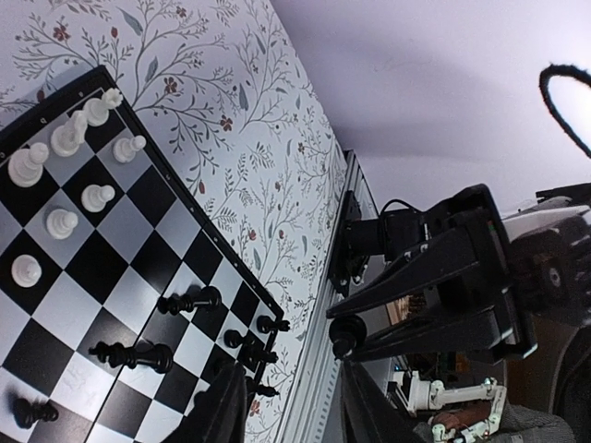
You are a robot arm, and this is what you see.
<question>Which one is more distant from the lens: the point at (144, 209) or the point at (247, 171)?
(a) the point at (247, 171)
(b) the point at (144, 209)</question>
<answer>a</answer>
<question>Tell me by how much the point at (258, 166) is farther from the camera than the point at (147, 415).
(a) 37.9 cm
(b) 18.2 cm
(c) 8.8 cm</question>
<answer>b</answer>
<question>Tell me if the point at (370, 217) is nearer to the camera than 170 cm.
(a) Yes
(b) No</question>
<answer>a</answer>
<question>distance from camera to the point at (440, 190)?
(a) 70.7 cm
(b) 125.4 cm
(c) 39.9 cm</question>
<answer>a</answer>
